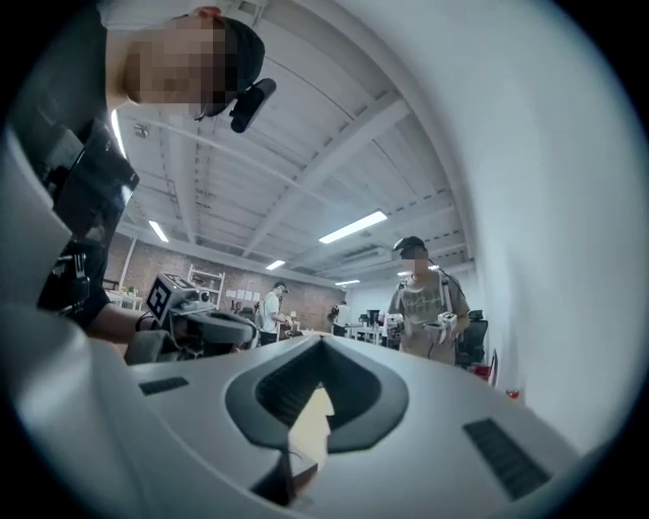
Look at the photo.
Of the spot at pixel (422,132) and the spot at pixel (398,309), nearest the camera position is the spot at pixel (398,309).
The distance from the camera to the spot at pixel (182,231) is 3.22m.
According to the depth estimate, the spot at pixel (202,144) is 1.47m from the camera.
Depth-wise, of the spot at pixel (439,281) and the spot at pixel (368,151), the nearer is the spot at pixel (439,281).
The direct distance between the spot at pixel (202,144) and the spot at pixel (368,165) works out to 2.36m.
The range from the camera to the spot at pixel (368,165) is 1.92m.
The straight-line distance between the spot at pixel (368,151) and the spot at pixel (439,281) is 1.76m.
